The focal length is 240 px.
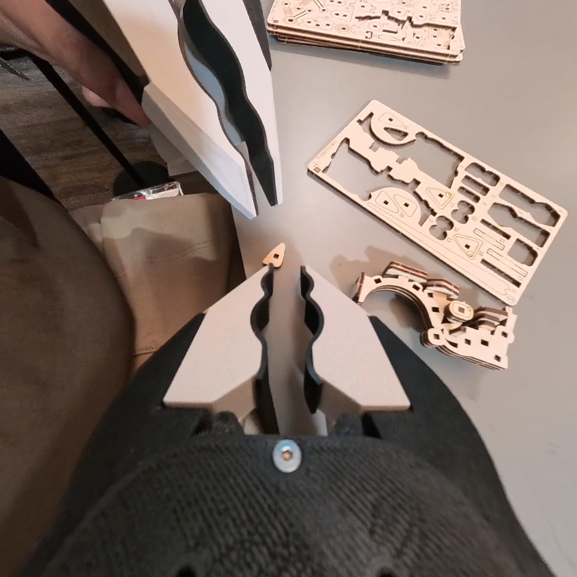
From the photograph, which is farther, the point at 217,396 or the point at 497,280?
the point at 497,280

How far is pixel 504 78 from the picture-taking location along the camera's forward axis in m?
0.214

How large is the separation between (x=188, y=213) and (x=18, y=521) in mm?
252

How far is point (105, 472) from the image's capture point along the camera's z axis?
5.1 centimetres

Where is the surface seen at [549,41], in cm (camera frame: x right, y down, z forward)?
(24.6, -23.4, 22.9)

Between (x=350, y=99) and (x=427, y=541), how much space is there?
260 millimetres

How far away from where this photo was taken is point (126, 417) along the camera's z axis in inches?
2.37

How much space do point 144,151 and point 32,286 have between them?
1.172 meters

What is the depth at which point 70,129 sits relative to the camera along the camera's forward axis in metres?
1.084

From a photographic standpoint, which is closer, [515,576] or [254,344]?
[515,576]

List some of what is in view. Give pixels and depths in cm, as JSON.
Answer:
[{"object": "grey table", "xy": [481, 409], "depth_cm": 13.8}]

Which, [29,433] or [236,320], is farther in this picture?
[29,433]

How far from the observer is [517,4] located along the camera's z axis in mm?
243

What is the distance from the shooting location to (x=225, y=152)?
0.109 m

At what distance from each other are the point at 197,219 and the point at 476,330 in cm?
26.2

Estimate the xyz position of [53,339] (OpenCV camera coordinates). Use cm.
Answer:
(-14.7, 3.2, 15.2)

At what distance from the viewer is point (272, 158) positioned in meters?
0.123

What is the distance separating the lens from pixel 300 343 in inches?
5.78
